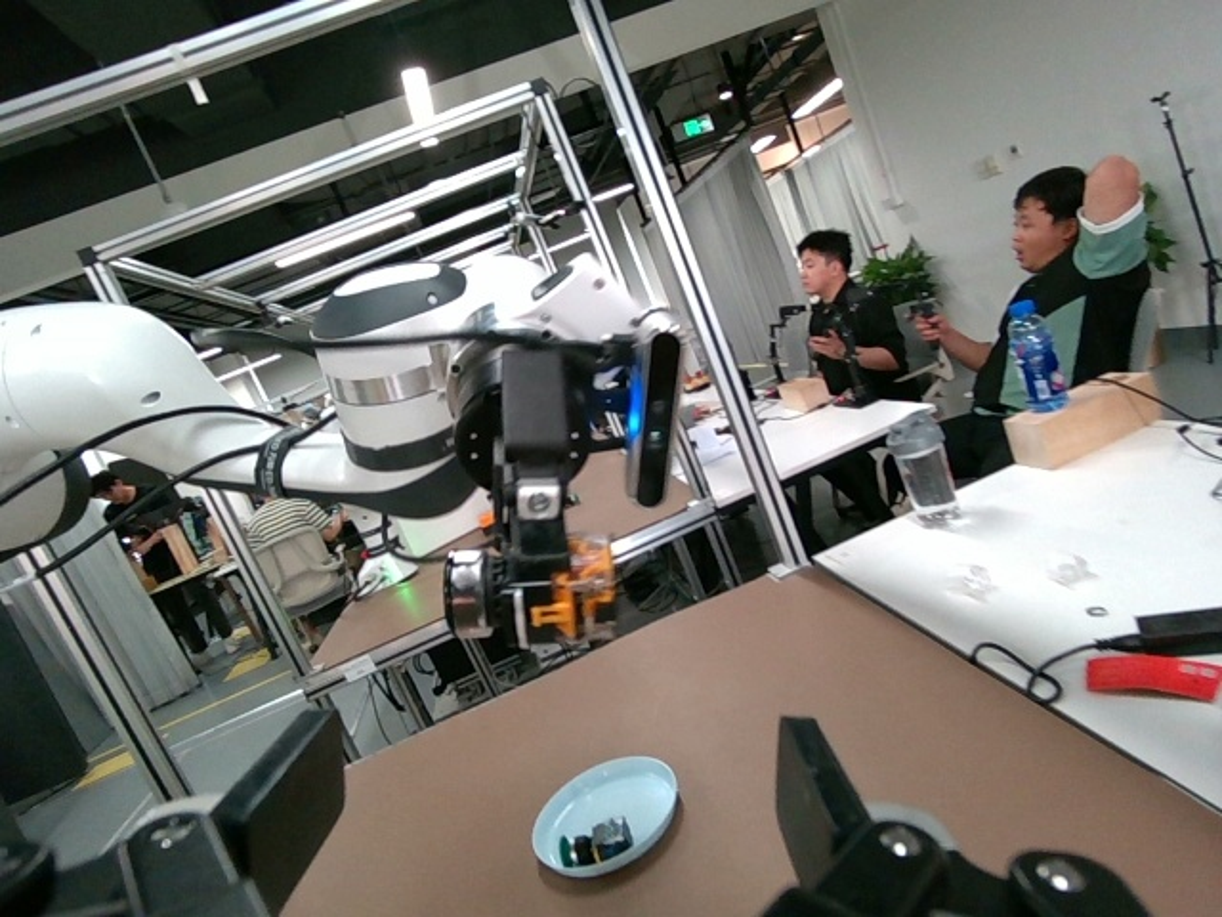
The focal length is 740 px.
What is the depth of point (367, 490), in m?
0.53
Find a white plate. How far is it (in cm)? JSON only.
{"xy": [625, 788], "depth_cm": 92.9}
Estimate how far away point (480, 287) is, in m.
0.46
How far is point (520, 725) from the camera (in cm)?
121.8
